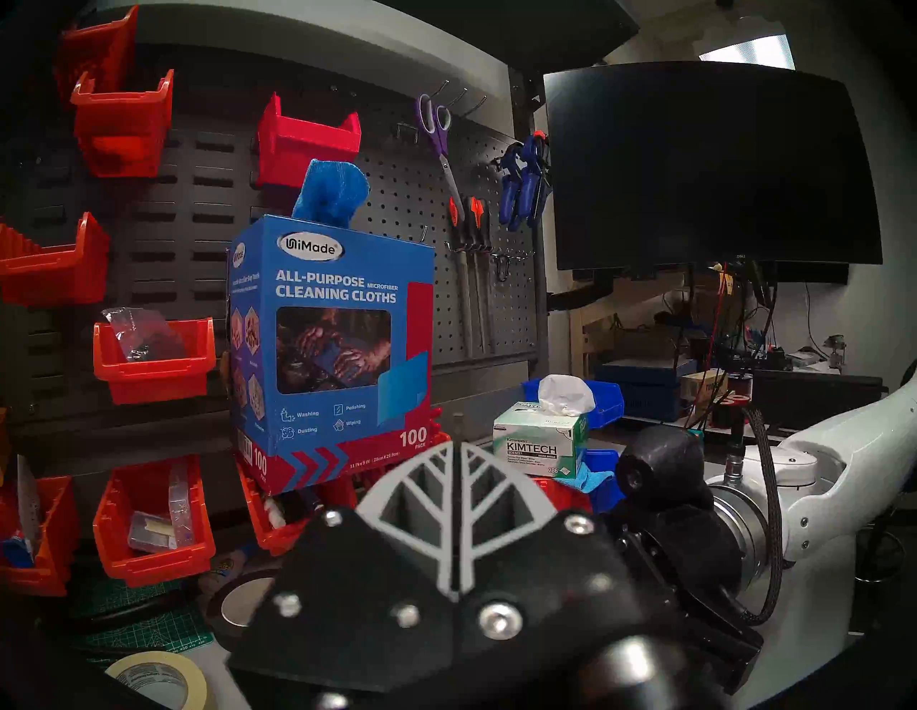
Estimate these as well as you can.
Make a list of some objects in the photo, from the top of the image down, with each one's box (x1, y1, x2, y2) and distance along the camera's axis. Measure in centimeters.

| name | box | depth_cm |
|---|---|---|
| black computer monitor | [545, 61, 882, 269] | 52.0 |
| red plastic bin | [257, 93, 361, 188] | 35.6 |
| purple handled scissors | [415, 93, 465, 221] | 52.2 |
| Kimtech wipes box | [227, 216, 435, 495] | 30.7 |
| clear plastic bag | [102, 307, 187, 362] | 28.6 |
| red plastic bin | [93, 318, 216, 405] | 26.9 |
| blue plastic bin | [522, 379, 624, 429] | 67.2 |
| Kimtech wipes box | [493, 402, 588, 480] | 48.0 |
| blue plastic bin | [584, 449, 624, 514] | 44.7 |
| red plastic bin | [236, 456, 358, 556] | 36.1 |
| red plastic bin | [532, 477, 592, 512] | 46.0 |

